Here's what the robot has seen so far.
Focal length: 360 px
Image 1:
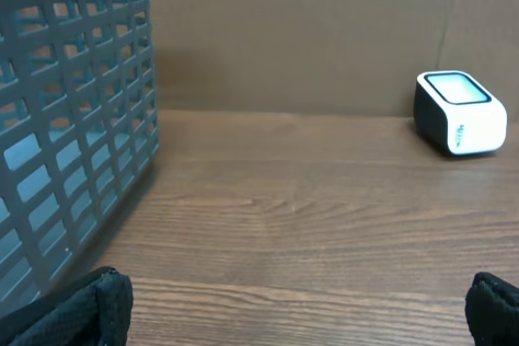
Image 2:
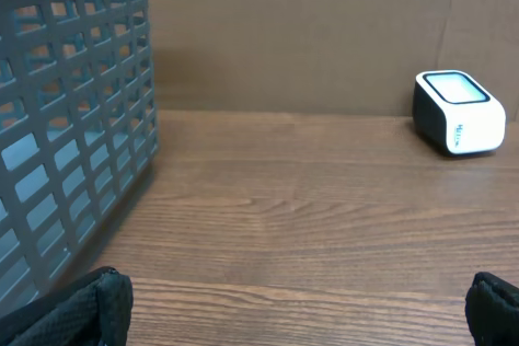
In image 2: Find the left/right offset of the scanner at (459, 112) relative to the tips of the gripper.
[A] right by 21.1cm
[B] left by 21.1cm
A

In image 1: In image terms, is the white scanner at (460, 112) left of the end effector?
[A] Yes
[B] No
B

